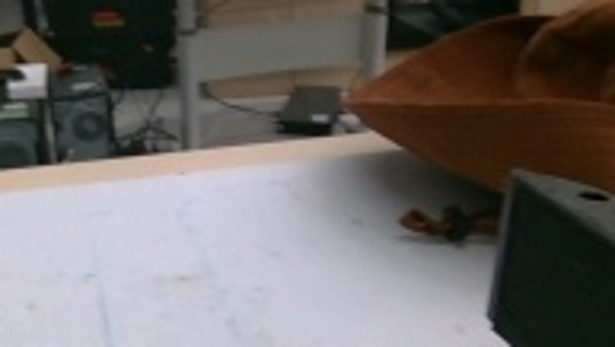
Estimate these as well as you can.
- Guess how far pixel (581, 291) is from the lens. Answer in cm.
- Approx. 9.1 centimetres.
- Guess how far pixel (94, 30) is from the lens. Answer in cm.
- Approx. 272.6 centimetres.
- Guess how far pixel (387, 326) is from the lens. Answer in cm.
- Approx. 30.2 centimetres.
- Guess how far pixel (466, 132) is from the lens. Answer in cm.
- Approx. 34.0 centimetres.
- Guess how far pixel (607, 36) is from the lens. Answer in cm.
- Approx. 40.3 centimetres.
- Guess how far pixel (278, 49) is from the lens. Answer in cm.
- Approx. 206.2 centimetres.
